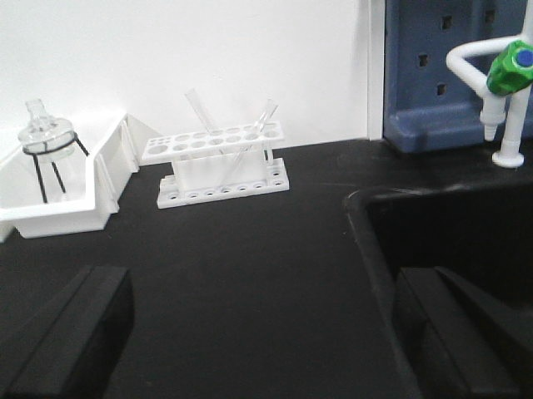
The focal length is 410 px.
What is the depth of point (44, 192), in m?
0.633
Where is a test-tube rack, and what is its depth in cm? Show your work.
Location: (225, 164)
Edge pixels: (210, 132), (219, 200)
Size in the image = √((219 - 210)² + (200 - 132)²) = 69 px
Real size ≈ 11.1 cm
Depth = focal length × real size / size in the image = 410 × 11.1 / 69 = 66.0 cm
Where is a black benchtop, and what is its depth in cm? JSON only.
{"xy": [256, 307], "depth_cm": 47.3}
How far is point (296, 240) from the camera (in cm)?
56.3
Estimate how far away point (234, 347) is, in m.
0.431
